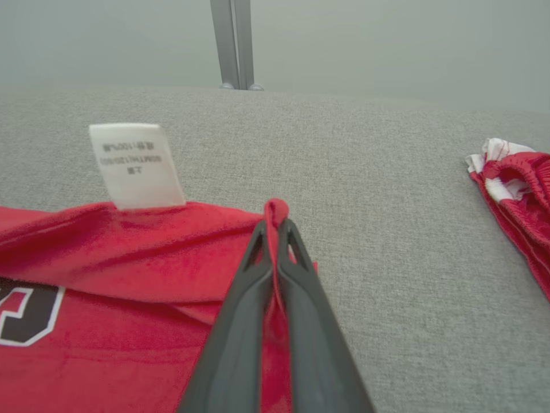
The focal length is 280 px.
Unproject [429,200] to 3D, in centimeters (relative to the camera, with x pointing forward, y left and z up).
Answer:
(21.4, -11.4, 0.4)

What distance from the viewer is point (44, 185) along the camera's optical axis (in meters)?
0.216

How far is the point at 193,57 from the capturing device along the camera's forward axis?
61.1 centimetres

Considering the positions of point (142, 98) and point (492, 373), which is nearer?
point (492, 373)

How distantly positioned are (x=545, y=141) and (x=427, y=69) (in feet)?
1.125

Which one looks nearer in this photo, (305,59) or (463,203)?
(463,203)

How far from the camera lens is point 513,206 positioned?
191 mm

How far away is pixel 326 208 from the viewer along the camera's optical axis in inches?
8.09

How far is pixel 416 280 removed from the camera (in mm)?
171

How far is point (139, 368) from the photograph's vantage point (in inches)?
5.23

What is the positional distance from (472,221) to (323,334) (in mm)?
190

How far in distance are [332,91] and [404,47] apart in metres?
0.155

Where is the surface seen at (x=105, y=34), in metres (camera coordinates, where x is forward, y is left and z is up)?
(0.597, 0.376, 0.382)

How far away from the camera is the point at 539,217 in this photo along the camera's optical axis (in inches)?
7.53

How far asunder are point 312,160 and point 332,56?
428mm

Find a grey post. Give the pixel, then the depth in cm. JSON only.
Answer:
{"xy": [235, 42], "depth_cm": 58.0}

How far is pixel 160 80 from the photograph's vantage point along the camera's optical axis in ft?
2.169

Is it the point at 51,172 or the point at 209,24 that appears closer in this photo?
the point at 51,172
